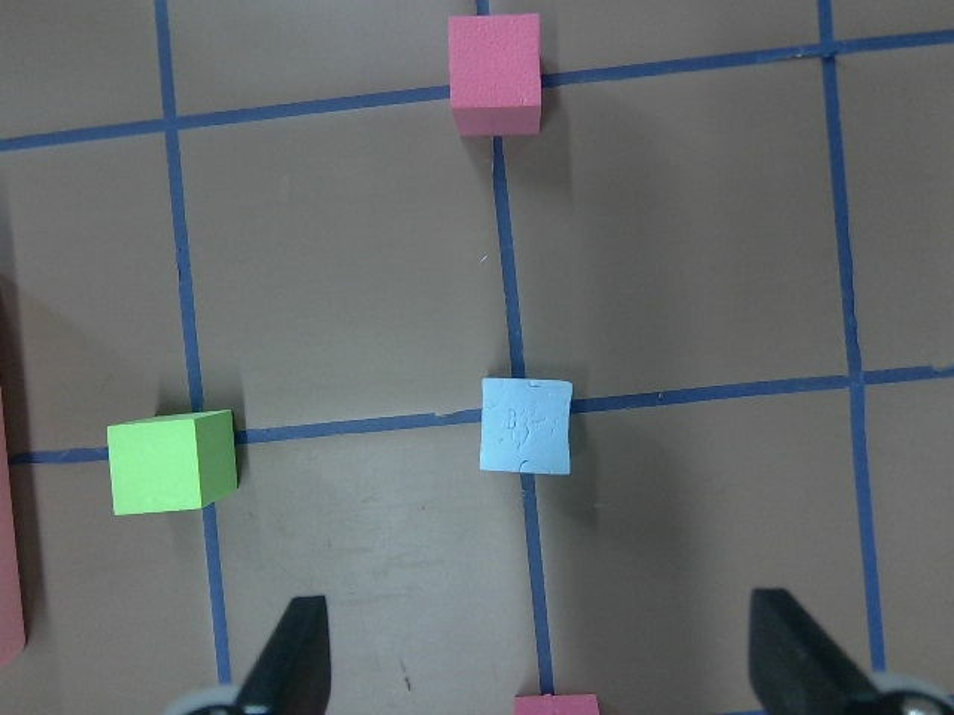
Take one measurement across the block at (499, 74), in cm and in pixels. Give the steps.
True size: about 5.7 cm
Edges: (451, 76), (540, 74)
Size in the image = sqrt((540 - 451)^2 + (76 - 74)^2) = 89 px
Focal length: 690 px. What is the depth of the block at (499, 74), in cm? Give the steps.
Depth = focal length * true size / size in the image = 690 * 5.7 / 89 = 44.2 cm
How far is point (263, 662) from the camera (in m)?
0.119
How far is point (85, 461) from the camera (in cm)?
52.2
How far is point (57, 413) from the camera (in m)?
0.522
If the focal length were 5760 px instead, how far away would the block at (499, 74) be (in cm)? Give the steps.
Depth = focal length * true size / size in the image = 5760 * 5.7 / 89 = 368.9 cm
